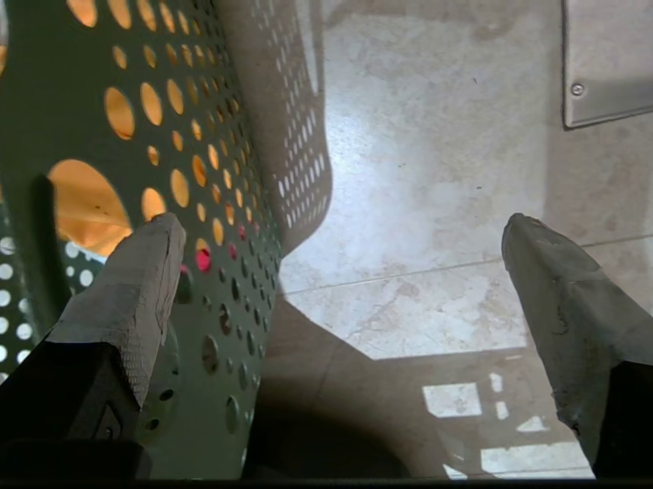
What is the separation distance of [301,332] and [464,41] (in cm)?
36.1

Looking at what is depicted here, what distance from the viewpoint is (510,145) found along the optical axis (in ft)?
1.362

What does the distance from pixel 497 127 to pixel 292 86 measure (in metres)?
0.192

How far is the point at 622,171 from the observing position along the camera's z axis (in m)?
0.429

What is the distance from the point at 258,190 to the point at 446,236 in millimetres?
205

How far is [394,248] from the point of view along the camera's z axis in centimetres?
47.8

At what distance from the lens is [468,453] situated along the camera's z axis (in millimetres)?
622

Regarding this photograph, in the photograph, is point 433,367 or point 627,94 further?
point 433,367

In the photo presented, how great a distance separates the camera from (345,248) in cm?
48.5

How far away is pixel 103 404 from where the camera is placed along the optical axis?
7.2 centimetres

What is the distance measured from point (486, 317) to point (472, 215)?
13.4cm

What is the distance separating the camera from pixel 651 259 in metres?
0.474

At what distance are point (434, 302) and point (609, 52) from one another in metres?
0.286

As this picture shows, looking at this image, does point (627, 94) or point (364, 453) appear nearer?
point (627, 94)

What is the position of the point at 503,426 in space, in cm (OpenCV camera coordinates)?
(23.6, 24.5, 59.7)

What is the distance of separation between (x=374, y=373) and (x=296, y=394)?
11.4cm

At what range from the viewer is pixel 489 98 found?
15.58 inches

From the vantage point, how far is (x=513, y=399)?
57.4 centimetres

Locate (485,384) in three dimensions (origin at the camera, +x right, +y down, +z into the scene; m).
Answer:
(0.200, 0.177, 0.564)

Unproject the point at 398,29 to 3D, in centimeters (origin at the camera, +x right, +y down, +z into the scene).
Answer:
(6.1, -18.5, 37.8)
